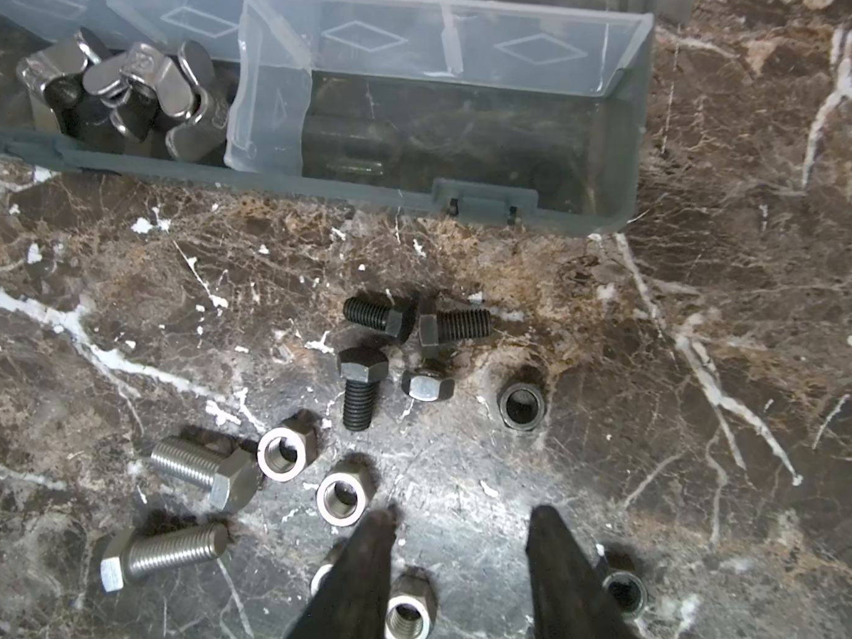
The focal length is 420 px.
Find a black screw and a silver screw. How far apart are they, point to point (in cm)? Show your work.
Black screw: at (384, 319), depth ≈ 19.2 cm
Silver screw: at (228, 475), depth ≈ 18.6 cm
Gap across the image ≈ 9.5 cm
Depth gap = 19.2 - 18.6 = 0.6 cm
Total distance = √(gap across the image² + depth gap²) = √(9.5² + 0.6²) = 9.5 cm
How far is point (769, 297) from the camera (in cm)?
19.2
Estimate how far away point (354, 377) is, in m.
0.184
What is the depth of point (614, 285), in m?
0.198
